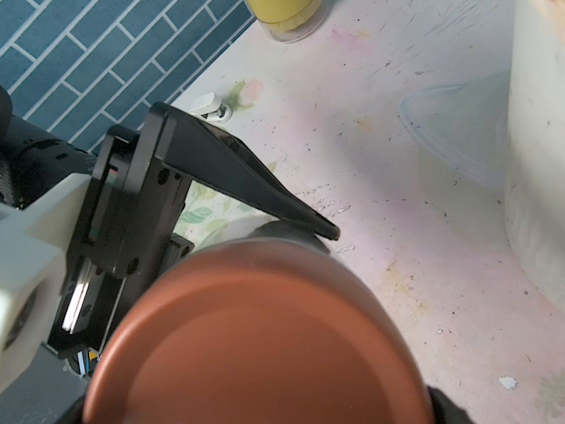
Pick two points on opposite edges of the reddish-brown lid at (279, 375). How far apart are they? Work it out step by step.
True span ≈ 6.9 cm
Opposite edges: (95, 375), (420, 375)
Span in pixels = 420 - 95 = 325 px
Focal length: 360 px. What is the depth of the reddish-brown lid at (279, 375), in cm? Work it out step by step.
Distance = focal length * true span / span in pixels = 360 * 6.9 / 325 = 7.6 cm
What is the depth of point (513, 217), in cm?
28.8
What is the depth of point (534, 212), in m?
0.223
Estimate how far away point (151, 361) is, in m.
0.078
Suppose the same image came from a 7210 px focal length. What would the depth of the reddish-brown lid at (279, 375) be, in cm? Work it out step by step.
Distance = focal length * true span / span in pixels = 7210 * 6.9 / 325 = 153.1 cm
